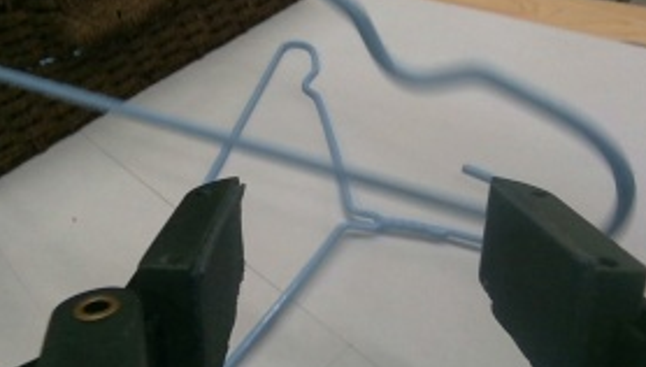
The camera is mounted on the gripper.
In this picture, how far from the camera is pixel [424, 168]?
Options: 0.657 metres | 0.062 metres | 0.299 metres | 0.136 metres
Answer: 0.299 metres
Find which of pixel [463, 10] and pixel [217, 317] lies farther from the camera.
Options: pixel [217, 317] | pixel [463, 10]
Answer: pixel [463, 10]
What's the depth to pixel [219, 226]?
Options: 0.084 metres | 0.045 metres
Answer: 0.084 metres
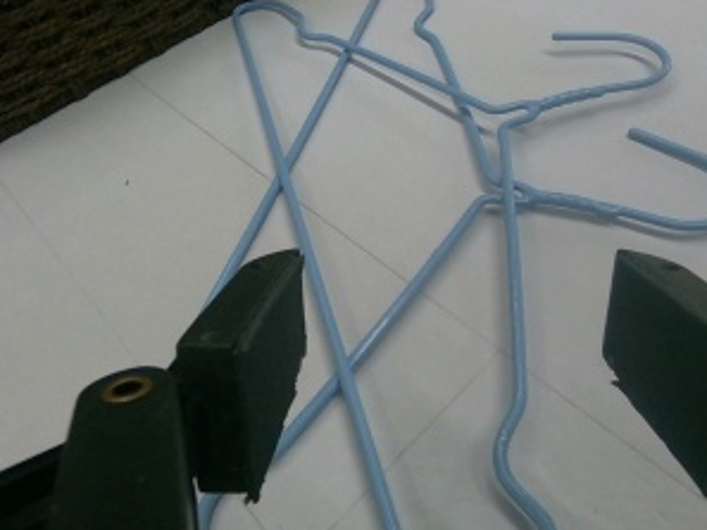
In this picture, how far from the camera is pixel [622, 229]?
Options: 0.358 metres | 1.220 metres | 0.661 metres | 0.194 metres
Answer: 0.194 metres
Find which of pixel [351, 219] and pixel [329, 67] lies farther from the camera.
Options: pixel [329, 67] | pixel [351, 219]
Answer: pixel [329, 67]
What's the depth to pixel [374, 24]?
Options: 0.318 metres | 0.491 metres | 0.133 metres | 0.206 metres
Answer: 0.318 metres
